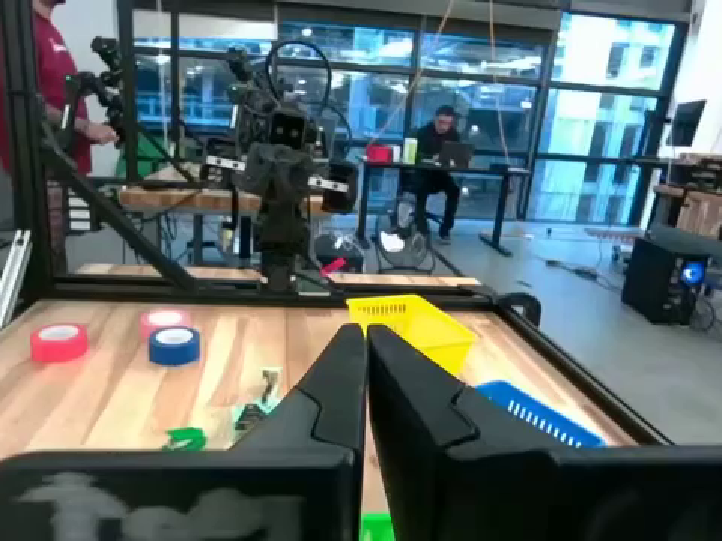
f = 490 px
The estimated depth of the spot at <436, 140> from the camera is 4.12 m.
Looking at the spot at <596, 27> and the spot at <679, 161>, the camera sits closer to the spot at <679, 161>.
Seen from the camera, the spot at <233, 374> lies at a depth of 0.56 m.
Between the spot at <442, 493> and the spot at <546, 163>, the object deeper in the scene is the spot at <546, 163>.
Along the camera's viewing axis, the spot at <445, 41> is 4.02 m out.
